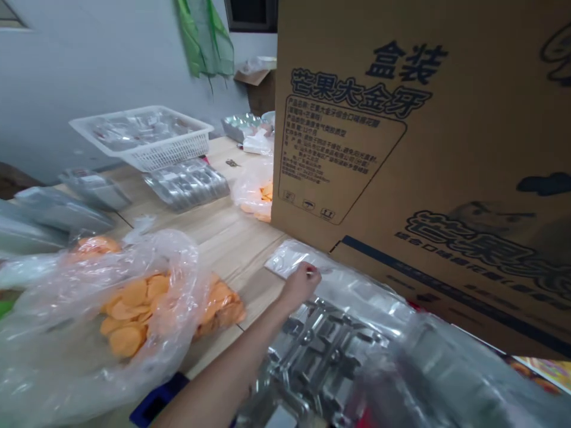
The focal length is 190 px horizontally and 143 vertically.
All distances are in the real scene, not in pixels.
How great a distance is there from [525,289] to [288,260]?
44.6cm

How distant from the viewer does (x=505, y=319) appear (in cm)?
33.9

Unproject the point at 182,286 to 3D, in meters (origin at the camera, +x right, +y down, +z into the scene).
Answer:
(-0.198, 0.187, 0.371)

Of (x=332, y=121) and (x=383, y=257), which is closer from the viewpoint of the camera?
(x=332, y=121)

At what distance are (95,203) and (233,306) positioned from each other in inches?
24.00

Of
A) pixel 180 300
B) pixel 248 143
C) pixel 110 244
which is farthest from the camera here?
pixel 248 143

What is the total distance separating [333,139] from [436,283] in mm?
429

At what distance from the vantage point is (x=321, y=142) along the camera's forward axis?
0.290m

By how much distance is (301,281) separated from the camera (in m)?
0.342

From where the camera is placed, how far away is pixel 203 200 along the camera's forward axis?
67.9cm

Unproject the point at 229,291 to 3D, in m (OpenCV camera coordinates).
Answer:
(-0.141, 0.259, 0.482)

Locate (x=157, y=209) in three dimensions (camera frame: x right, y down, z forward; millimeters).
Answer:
(-451, -24, 679)

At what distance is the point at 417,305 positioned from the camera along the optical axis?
0.463 meters

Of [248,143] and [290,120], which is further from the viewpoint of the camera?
[248,143]

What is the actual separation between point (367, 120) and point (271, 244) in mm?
484

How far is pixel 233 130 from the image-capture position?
1003 mm

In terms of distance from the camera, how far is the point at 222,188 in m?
0.702

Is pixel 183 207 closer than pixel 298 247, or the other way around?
pixel 298 247

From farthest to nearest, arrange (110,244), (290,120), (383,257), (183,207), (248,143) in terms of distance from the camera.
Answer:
(248,143), (183,207), (110,244), (383,257), (290,120)

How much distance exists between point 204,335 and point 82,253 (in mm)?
416

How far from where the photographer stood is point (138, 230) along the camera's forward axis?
2.018 feet

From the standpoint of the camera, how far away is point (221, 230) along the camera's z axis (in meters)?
0.637

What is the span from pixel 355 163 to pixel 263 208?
0.413 m
